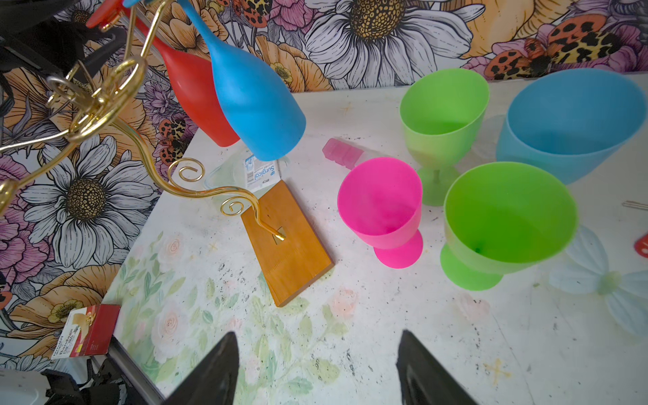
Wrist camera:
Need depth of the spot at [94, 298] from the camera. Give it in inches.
24.9
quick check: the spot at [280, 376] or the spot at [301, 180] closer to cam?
spot at [280, 376]
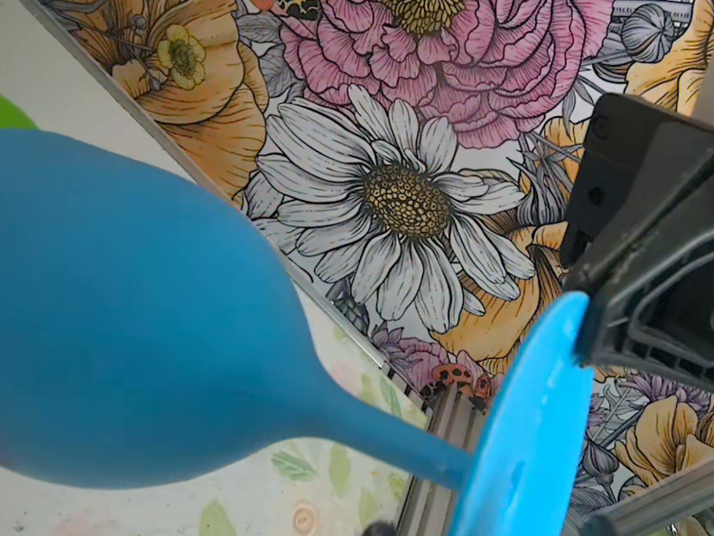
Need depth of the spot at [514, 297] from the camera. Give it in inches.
27.4
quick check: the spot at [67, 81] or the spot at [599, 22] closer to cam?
spot at [599, 22]
